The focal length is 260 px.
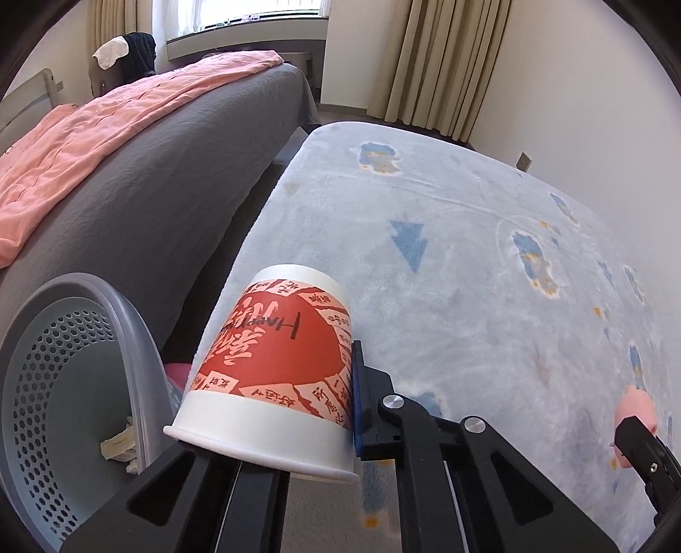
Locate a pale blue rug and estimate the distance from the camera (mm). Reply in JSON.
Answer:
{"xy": [468, 255], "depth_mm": 204}

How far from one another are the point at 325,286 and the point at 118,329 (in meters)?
0.127

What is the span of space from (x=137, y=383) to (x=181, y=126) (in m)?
0.426

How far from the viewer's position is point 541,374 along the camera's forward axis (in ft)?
0.481

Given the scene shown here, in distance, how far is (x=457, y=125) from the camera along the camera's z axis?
1367mm

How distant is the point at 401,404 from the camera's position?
76 mm

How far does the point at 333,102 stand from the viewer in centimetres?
151.0

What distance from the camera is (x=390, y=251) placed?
0.194 meters

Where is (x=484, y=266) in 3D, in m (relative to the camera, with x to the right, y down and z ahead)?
(0.122, -0.021, 0.200)

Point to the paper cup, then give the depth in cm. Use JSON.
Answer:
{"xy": [277, 362], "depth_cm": 7.6}

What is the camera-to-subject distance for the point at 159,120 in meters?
0.294

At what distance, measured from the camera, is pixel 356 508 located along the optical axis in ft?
0.317

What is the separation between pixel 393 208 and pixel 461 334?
12.8 cm

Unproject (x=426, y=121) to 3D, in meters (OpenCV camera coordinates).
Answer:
(0.564, -1.127, 1.412)

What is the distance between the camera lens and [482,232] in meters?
0.226

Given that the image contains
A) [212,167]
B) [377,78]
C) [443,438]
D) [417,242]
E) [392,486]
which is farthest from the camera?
[377,78]

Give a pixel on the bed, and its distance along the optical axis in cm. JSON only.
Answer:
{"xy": [170, 192], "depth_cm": 32.3}

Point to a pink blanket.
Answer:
(107, 123)

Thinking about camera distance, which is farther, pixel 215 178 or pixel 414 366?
pixel 215 178

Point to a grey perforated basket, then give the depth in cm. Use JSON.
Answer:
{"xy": [124, 315], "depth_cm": 11.8}

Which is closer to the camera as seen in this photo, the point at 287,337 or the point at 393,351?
the point at 287,337

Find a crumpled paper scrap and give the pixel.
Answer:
(117,443)

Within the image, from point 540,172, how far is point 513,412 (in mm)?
1124
